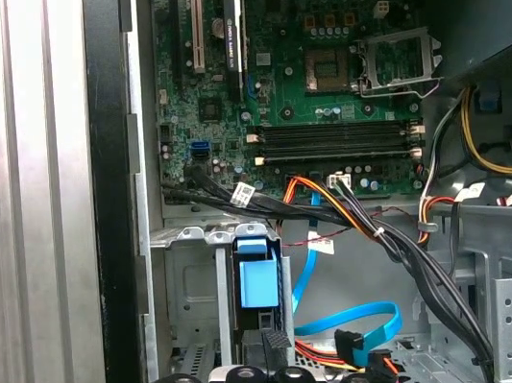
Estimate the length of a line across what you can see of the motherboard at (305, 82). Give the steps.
Real size ≈ 25.0 cm
Endpoints: (158, 82), (438, 82)
Apparent size = 438 − 158 = 280 px
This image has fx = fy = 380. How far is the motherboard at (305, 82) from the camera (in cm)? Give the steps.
Distance from the camera = focal length × real size ÷ apparent size = 380 × 25.0 ÷ 280 = 33.9 cm
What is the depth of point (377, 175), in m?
0.349
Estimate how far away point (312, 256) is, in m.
0.305
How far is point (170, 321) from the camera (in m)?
0.370
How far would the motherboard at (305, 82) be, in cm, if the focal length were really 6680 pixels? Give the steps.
Distance from the camera = focal length × real size ÷ apparent size = 6680 × 25.0 ÷ 280 = 596.4 cm
